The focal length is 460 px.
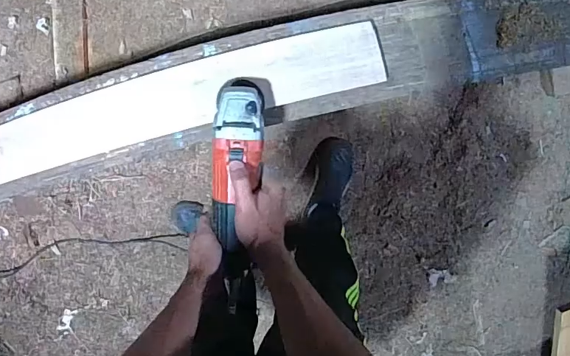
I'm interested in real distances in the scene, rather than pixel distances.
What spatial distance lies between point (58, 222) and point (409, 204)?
99.0cm

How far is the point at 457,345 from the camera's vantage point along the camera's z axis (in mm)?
1407

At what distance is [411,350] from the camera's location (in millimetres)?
1388

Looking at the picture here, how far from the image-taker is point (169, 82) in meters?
0.64

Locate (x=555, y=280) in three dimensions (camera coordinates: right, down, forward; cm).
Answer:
(97.2, 33.9, 137.6)

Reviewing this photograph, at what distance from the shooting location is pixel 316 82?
64.3 cm

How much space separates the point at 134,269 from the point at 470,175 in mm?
1017

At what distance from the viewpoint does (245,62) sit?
2.064 ft

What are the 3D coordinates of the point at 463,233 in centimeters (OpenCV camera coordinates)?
(54.6, 15.9, 130.1)

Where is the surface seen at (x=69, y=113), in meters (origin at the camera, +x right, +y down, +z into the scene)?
(-0.328, -0.104, 0.640)

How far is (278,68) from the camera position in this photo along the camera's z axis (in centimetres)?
63.3

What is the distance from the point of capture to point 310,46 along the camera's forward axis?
63.0cm

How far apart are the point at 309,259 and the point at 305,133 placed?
13.79 inches

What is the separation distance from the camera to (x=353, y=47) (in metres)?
0.64

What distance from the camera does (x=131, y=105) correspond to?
0.64 metres
